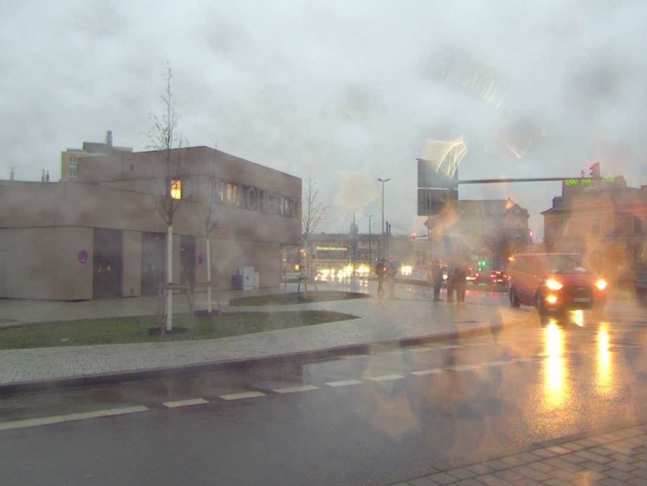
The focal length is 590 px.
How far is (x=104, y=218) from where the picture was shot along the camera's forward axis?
78.9ft

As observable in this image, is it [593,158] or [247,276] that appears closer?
[593,158]

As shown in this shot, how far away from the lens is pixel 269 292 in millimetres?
28536

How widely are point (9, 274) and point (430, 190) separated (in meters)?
18.3

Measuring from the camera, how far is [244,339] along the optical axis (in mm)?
10781

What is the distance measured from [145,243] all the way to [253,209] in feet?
33.0

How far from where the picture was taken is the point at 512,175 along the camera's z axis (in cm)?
2728

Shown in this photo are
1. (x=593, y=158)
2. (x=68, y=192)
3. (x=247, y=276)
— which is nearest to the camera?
(x=68, y=192)

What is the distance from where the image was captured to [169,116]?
43.5ft

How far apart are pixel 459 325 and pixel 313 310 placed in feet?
20.7

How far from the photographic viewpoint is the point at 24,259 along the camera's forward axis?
918 inches

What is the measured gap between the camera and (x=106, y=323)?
16054 mm

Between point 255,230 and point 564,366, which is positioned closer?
point 564,366

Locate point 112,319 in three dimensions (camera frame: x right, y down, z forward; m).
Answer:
(-6.33, 2.20, 17.23)

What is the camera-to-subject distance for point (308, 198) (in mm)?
26317

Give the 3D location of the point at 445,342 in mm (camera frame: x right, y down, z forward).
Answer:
(2216, 1755, 10889)

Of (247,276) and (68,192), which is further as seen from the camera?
(247,276)

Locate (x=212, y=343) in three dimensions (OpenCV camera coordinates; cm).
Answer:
(-195, 168, 1015)

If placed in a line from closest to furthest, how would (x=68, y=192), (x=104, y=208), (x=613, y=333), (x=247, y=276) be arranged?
(x=613, y=333) < (x=68, y=192) < (x=104, y=208) < (x=247, y=276)

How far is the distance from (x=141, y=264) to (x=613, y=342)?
63.8 ft

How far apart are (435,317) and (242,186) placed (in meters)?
22.1

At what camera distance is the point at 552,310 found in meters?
19.2

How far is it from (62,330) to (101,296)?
30.9ft
